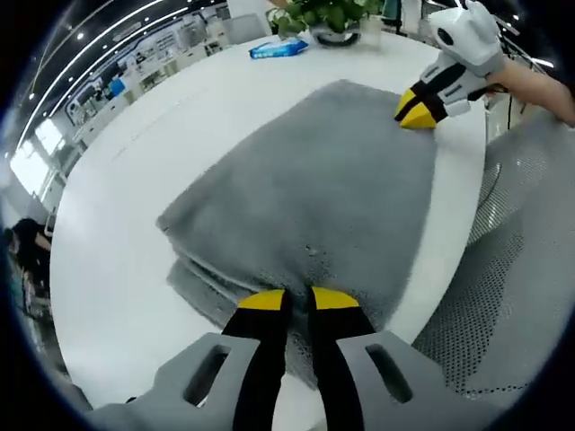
The blue packet at column 278, row 49 and the grey folded towel at column 305, row 179 differ in depth, and the closer of them is the grey folded towel.
As for pixel column 196, row 105 and pixel column 449, row 223, the farther away is pixel column 196, row 105.
Measured from the camera, the farther of pixel column 264, row 221 and pixel column 296, row 112 is pixel column 296, row 112.
Comparing pixel column 423, row 343 with pixel column 268, row 85, the nearer to the camera is pixel column 423, row 343.
